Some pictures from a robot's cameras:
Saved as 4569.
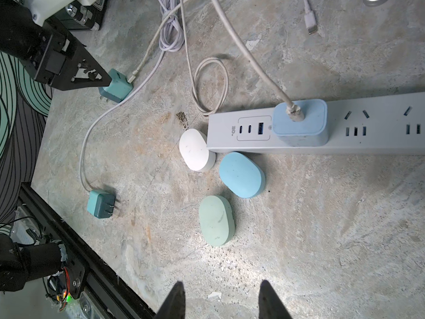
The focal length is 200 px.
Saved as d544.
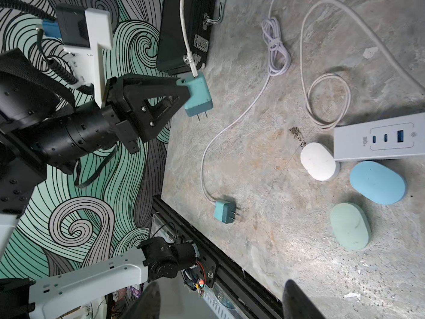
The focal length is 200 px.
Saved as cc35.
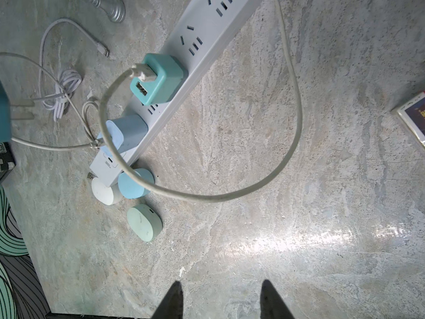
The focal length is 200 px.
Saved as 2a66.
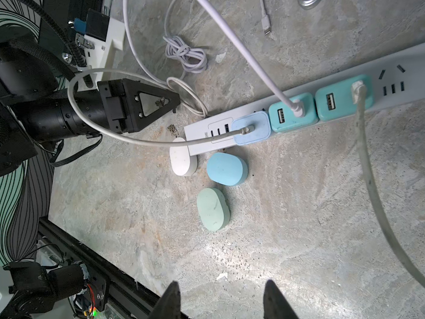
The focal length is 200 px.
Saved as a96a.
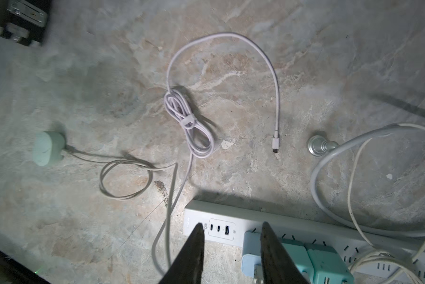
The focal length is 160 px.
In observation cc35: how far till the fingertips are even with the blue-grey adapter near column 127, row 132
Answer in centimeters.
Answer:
Looks like 18.0 centimeters.
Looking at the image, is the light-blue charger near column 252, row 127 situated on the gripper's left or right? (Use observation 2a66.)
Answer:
Right for the light-blue charger near column 252, row 127.
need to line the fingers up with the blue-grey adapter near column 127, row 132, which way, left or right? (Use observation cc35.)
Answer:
Hmm, left.
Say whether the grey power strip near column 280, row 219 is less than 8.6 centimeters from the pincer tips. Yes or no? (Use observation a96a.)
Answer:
no
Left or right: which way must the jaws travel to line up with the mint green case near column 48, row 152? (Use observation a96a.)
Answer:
That's left.
